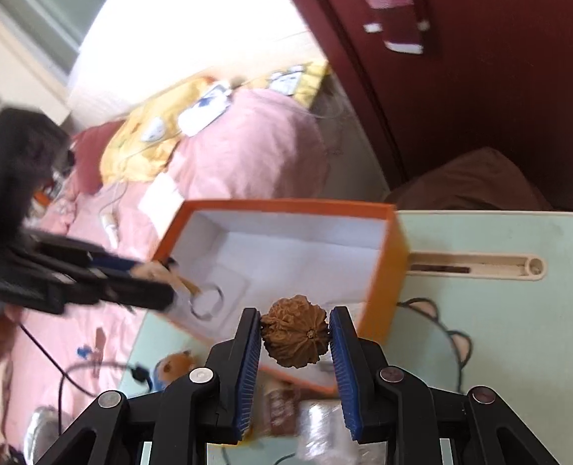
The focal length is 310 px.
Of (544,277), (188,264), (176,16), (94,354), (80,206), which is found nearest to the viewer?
(544,277)

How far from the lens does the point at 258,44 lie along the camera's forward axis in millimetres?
668

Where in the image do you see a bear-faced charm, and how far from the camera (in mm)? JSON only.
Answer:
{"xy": [177, 365], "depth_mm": 265}

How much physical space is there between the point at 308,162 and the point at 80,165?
119.0cm

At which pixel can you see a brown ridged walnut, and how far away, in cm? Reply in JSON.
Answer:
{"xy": [295, 331], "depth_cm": 11.4}

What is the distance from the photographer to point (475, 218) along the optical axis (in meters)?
0.23

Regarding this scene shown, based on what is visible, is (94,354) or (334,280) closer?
(334,280)

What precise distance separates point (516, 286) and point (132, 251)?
740 mm

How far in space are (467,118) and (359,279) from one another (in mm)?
567

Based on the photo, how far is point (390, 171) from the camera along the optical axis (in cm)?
88.1

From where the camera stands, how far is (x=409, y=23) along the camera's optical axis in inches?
14.96

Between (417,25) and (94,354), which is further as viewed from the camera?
(94,354)

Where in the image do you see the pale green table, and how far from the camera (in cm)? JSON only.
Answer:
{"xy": [543, 322], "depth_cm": 15.4}

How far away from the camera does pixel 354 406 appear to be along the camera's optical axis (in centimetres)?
6.9

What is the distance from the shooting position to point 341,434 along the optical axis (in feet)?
0.51

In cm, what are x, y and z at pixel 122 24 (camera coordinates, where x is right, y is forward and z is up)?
(-55.4, 74.6, 70.1)

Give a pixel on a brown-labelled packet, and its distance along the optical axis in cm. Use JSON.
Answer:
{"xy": [279, 412], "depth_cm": 17.6}

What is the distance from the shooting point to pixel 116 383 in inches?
17.86

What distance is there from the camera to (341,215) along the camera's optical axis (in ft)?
0.79

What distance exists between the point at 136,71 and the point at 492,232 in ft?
4.04

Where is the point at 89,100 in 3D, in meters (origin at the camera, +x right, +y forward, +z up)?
(-1.124, 1.370, 0.753)
